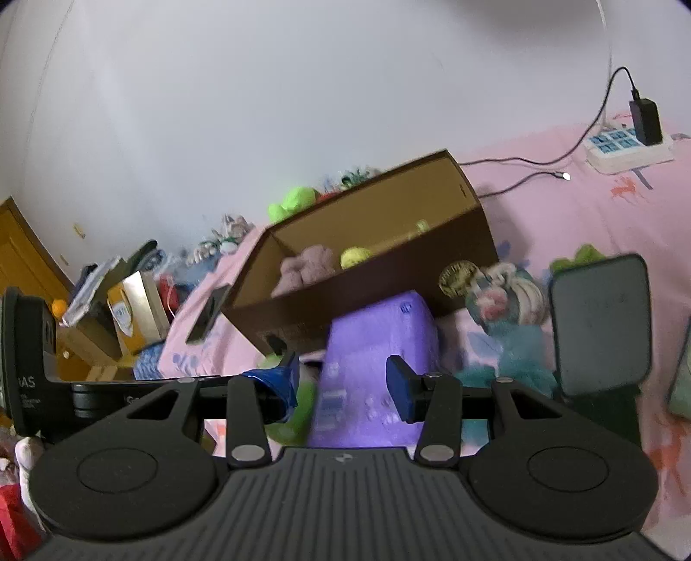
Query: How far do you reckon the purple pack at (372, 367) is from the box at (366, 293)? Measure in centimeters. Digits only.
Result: 8.1
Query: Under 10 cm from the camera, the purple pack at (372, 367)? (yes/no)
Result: No.
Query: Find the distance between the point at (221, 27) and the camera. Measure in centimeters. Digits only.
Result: 52.5
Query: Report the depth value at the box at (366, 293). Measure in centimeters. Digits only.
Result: 31.2
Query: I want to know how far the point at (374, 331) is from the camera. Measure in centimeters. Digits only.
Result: 28.4
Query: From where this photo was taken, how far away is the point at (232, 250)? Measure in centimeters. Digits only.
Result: 87.6
